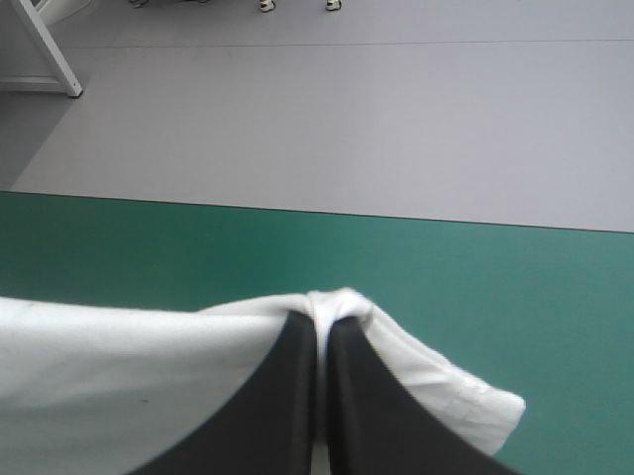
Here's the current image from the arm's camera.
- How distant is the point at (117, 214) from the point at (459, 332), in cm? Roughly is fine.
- approximately 49 cm
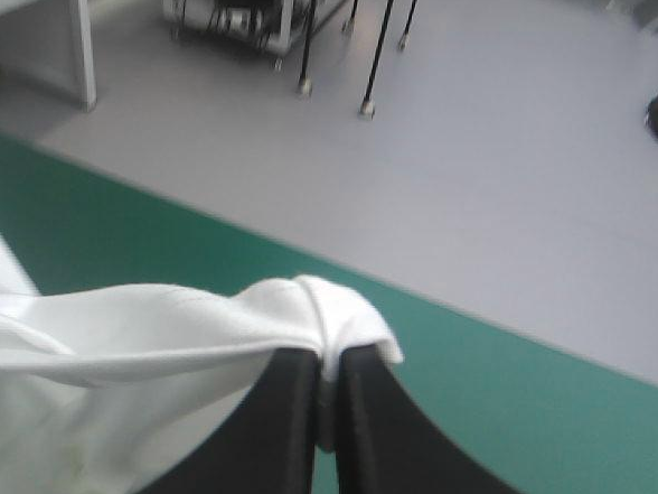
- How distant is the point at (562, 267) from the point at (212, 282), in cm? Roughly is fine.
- approximately 174 cm
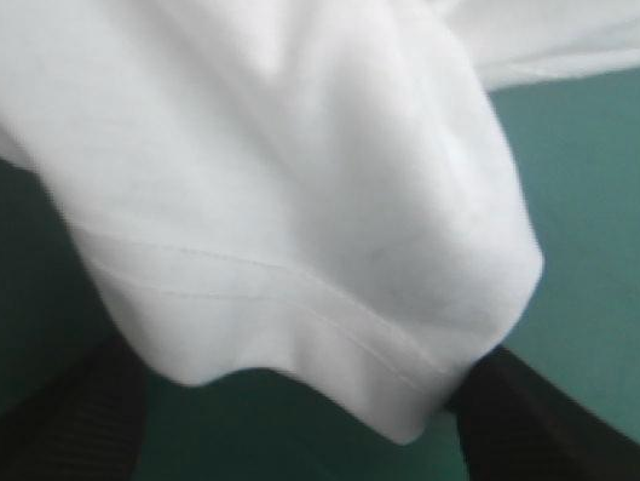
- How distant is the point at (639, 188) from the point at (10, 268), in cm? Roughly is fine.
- approximately 11 cm
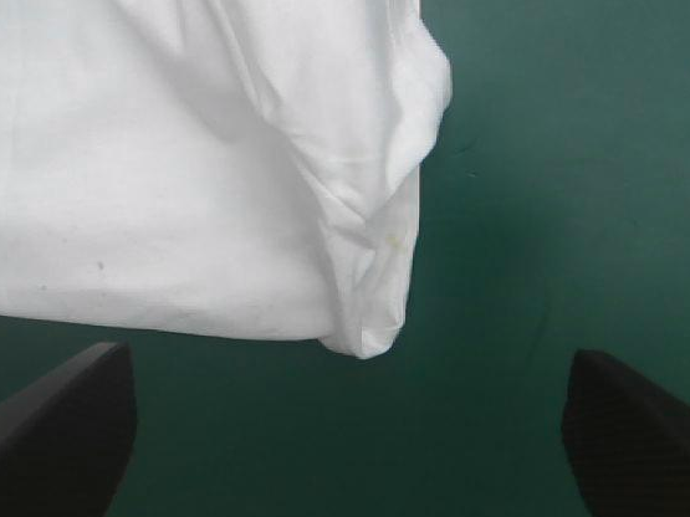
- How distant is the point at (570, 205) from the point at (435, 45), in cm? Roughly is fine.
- approximately 7 cm
